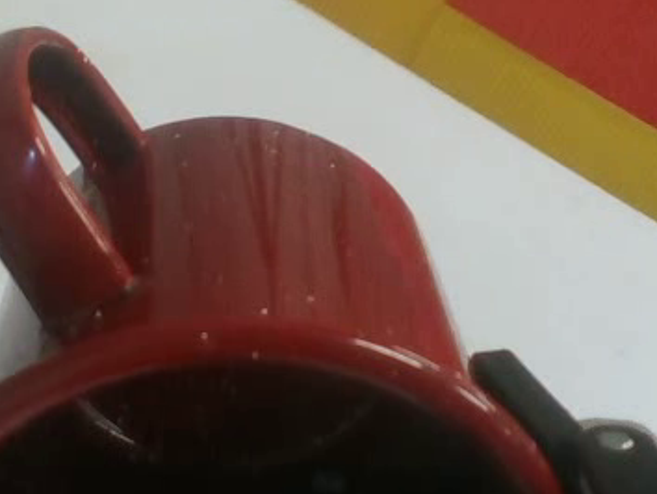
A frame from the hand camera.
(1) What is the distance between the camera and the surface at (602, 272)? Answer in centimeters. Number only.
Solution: 50.9
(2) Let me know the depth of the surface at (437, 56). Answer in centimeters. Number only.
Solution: 86.0
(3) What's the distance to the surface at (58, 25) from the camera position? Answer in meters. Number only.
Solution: 0.471
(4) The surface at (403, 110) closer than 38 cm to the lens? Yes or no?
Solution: no
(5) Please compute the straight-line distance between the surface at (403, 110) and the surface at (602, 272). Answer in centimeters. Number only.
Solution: 11.7
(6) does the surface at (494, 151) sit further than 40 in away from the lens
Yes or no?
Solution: no
